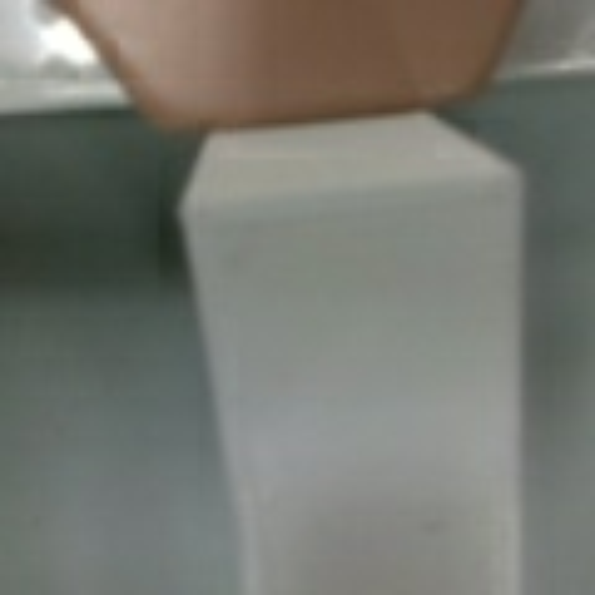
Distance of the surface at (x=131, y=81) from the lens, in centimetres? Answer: 6.3cm.
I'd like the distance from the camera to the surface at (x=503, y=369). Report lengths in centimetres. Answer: 4.7cm.
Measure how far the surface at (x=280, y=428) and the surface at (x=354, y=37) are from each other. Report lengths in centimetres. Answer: 3.4cm.
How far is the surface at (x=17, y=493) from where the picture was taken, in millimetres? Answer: 128mm.
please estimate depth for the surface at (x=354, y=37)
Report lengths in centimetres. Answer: 6.2cm.
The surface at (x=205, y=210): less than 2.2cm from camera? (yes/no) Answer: No.
